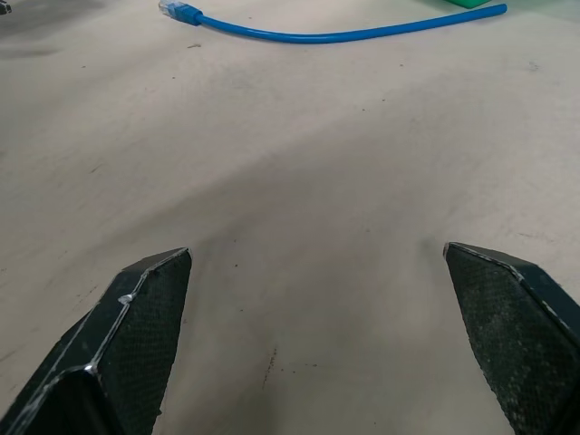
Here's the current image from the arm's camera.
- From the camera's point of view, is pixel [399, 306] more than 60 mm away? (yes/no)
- yes
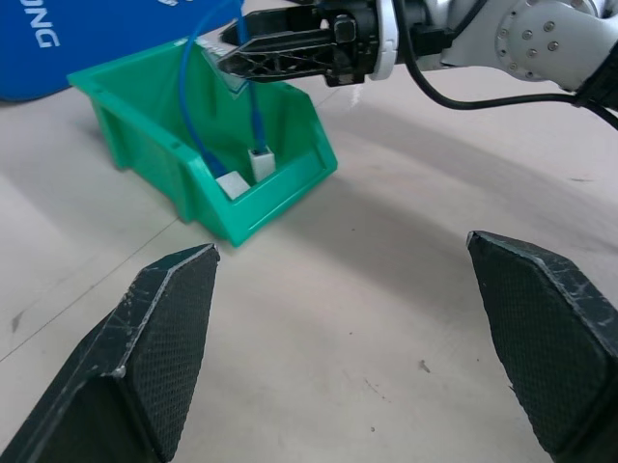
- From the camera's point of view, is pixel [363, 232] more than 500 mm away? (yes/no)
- no
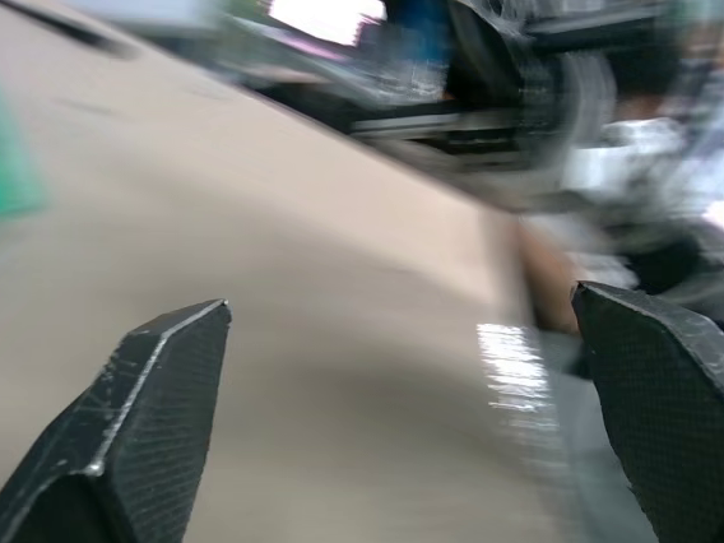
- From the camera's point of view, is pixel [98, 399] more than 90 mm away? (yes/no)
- no
